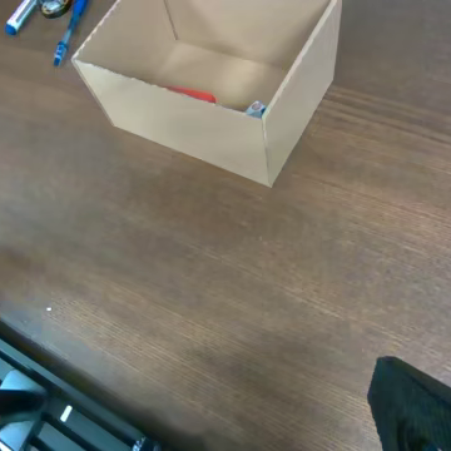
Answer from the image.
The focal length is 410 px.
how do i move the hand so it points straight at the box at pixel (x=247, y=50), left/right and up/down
Correction is 7.1 centimeters right and 6.0 centimeters up.
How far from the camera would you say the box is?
Looks like 43.3 centimeters.
